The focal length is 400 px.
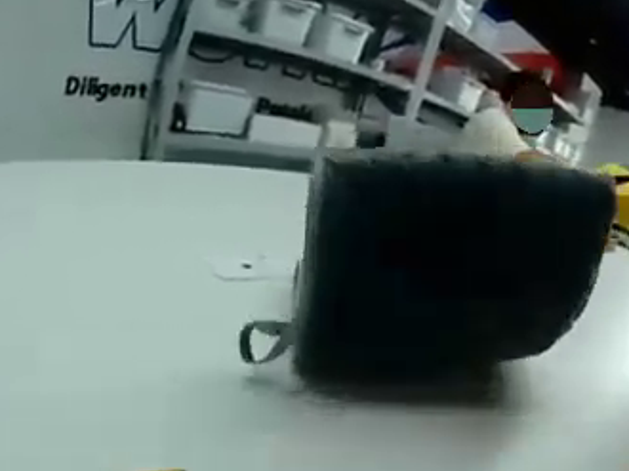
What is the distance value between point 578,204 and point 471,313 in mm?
83

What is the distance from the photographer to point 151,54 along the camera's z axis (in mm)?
2187

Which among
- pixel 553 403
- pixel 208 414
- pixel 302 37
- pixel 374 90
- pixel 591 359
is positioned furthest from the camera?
pixel 374 90

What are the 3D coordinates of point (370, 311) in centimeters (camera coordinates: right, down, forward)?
(2.9, 3.9, 20.5)

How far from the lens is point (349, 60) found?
222.1cm

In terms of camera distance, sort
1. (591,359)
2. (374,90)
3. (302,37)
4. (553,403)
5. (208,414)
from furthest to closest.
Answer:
1. (374,90)
2. (302,37)
3. (591,359)
4. (553,403)
5. (208,414)

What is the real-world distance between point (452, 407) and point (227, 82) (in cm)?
264.0

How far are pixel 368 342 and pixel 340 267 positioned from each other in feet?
0.159

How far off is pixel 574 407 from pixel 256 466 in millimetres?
233

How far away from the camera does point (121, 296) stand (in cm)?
28.2

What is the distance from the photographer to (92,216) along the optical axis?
445 mm

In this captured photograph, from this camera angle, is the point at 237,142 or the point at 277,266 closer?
the point at 277,266

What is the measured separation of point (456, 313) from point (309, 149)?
7.803 feet

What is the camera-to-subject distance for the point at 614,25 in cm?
276.1

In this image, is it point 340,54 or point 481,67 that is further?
point 481,67

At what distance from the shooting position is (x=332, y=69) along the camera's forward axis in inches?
107.98

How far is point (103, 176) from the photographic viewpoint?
2.164 feet

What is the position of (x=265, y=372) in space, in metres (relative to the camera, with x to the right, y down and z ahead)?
(-0.031, 0.080, 0.230)

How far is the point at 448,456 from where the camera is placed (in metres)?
0.178

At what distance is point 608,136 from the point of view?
15.068 feet

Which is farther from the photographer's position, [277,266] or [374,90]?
[374,90]

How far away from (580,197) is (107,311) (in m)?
0.304

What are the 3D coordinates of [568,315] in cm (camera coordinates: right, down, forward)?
(15.0, 4.5, 20.2)
